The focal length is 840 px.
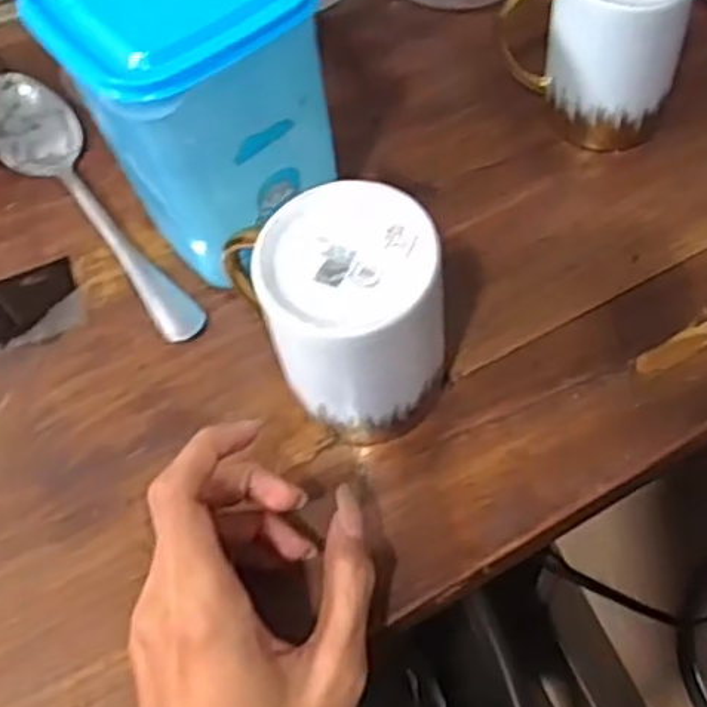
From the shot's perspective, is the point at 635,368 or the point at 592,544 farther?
the point at 592,544

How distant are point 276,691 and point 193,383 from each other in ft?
0.501

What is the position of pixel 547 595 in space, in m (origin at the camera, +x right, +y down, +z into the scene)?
(0.181, 0.217, 0.792)

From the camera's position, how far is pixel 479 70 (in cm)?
49.3

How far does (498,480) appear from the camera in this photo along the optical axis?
0.374m

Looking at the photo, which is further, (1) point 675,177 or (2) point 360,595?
(1) point 675,177

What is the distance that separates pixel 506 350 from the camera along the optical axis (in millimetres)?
398

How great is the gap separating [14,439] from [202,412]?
81 mm

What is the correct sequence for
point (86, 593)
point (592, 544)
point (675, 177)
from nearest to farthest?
point (86, 593)
point (675, 177)
point (592, 544)

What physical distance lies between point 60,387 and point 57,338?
0.087 ft

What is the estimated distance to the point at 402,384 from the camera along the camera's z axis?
0.358 meters

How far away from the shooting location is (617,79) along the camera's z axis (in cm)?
40.0

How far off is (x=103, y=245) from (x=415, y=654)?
40.4 cm

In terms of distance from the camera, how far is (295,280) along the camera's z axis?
31.6 centimetres

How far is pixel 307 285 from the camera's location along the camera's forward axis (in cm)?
31.5

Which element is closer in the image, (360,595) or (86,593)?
(360,595)

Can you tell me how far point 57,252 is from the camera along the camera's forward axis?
0.454 meters

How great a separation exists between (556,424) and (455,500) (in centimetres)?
5.6

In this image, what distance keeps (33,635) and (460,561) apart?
0.169 m

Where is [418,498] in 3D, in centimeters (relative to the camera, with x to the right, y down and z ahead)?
(3.0, 6.1, 37.6)

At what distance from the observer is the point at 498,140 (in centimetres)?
45.4

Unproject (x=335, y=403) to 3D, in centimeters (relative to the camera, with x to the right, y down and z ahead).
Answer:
(-0.6, 1.9, 35.8)

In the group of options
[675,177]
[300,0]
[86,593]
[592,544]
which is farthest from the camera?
[592,544]
